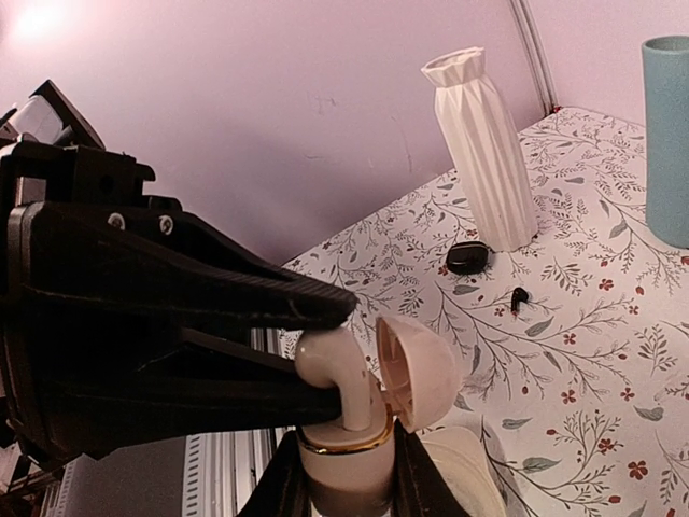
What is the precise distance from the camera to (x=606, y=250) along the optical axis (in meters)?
0.350

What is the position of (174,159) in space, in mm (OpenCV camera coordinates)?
(-312, -177, 608)

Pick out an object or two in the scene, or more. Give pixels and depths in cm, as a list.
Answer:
- white charging case [342,458]: 6.7 cm
- black oval case [468,257]: 43.1 cm
- small black earbud [519,296]: 36.7 cm
- white ribbed vase [484,151]: 35.5 cm
- white earbud [332,365]: 7.5 cm

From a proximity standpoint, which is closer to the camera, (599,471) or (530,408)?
(599,471)

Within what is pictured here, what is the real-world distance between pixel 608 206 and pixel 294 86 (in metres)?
0.532

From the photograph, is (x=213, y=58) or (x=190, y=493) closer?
(x=190, y=493)

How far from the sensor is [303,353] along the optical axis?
7.6cm

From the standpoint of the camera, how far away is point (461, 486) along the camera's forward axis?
9.65 inches

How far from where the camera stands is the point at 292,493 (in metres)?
0.062

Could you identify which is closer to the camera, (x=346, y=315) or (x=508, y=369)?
(x=346, y=315)

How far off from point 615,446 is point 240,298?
307 mm

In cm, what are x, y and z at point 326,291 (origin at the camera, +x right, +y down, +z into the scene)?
(-0.4, 0.7, 7.8)

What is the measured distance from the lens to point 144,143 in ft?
1.898

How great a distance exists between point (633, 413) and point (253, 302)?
31.7cm

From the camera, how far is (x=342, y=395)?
0.075 m

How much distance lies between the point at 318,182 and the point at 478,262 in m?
0.373

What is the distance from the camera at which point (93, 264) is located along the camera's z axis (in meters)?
0.065

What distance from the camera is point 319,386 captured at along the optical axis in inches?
3.06
